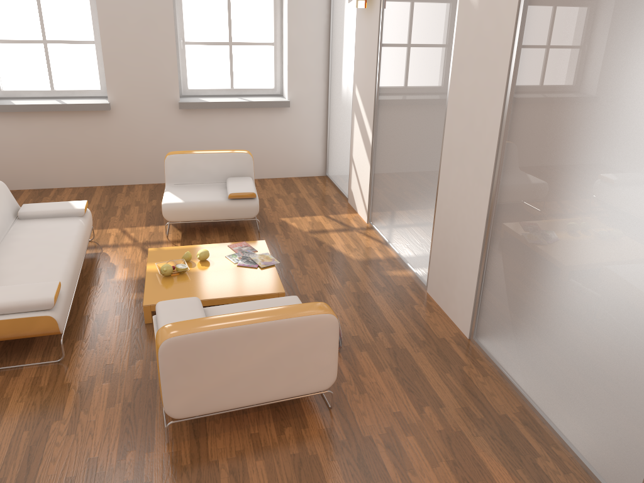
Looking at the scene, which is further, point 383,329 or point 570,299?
point 383,329

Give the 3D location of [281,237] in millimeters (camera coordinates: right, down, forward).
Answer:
(-396, -40, 5442)

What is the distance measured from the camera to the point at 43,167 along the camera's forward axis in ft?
21.6

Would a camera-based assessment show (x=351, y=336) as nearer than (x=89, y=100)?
Yes

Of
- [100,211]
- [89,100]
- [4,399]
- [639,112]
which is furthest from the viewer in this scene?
[89,100]

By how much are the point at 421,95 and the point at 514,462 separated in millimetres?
2732

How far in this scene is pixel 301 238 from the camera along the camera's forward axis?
5.43 m

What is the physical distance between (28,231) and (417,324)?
10.3 feet

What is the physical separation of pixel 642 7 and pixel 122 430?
3.12 meters

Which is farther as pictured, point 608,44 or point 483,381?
point 483,381

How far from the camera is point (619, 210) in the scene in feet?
8.01

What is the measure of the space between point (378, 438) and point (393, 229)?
253 centimetres

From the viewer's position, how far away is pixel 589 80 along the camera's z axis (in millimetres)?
2560

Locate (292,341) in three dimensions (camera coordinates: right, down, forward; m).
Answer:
(-0.15, 0.51, 2.82)

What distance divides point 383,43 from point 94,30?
11.6ft

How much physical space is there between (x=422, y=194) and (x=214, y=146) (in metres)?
3.39

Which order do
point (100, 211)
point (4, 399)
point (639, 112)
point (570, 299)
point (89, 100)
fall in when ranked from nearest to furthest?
point (639, 112), point (570, 299), point (4, 399), point (100, 211), point (89, 100)

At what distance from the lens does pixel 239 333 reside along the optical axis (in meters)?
2.71

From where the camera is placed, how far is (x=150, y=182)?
273 inches

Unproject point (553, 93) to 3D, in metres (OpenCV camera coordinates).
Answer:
(1.17, -0.75, 2.81)

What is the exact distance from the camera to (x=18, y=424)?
297 cm

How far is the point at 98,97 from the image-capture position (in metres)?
6.74

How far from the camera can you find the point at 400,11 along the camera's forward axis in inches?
183
